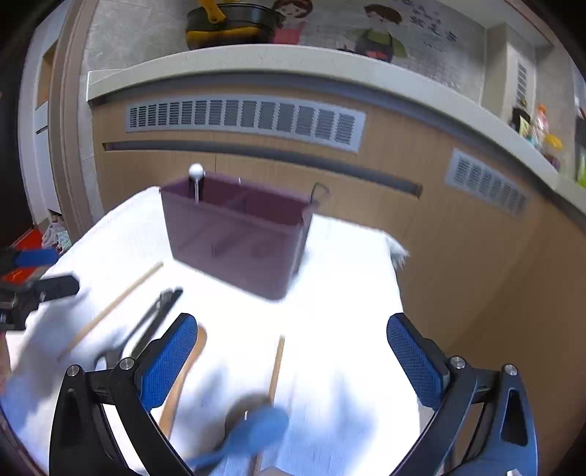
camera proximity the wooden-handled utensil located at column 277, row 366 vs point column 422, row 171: the wooden-handled utensil located at column 277, row 366
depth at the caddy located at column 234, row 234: 23 centimeters
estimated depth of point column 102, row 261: 26 centimeters
